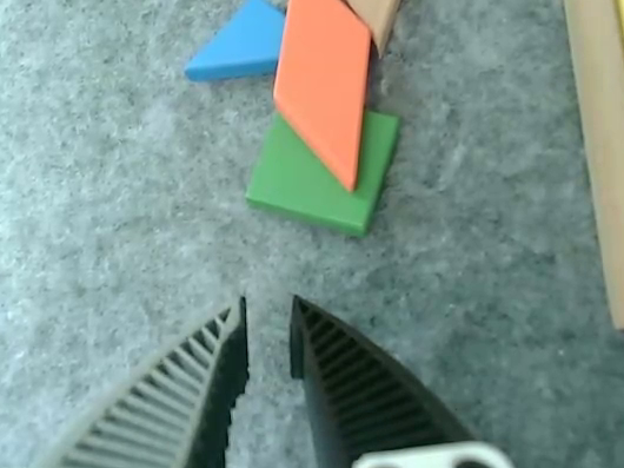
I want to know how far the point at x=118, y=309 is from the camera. Around 0.143 metres.
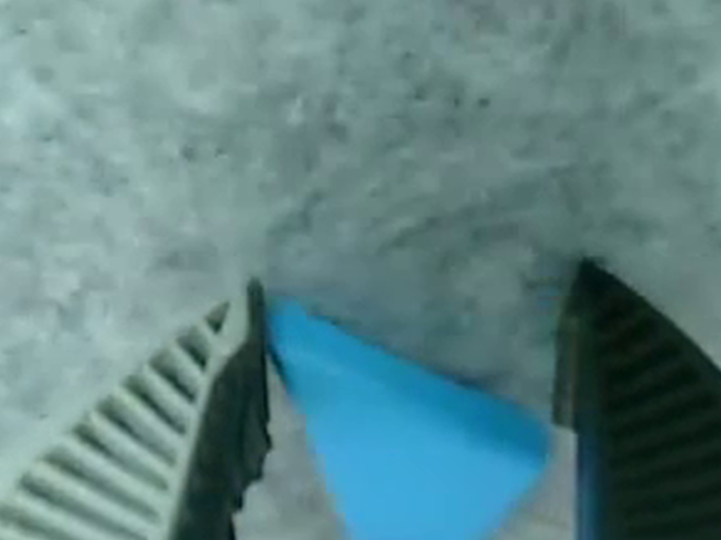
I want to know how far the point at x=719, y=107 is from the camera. Around 0.106 metres.
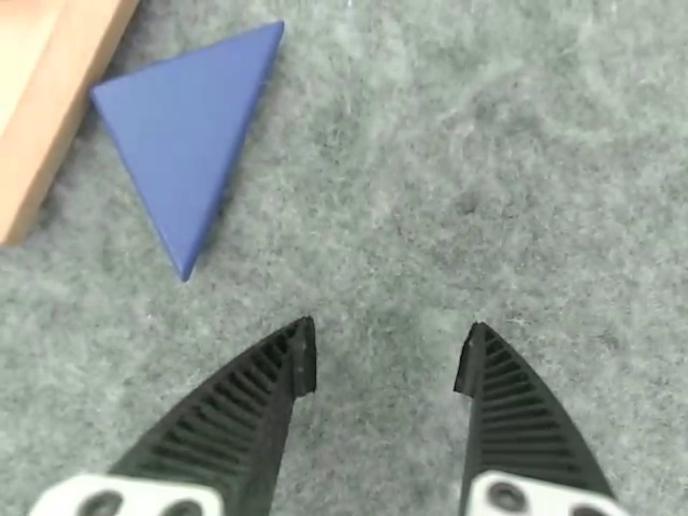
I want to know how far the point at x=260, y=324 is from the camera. Around 0.128 metres.
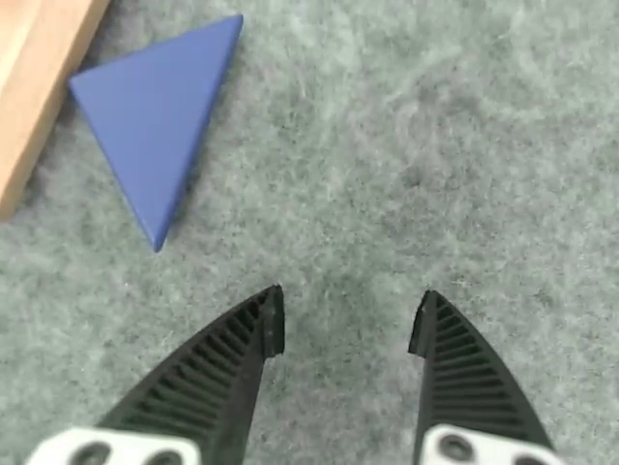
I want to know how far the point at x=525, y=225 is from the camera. Around 0.150 metres.
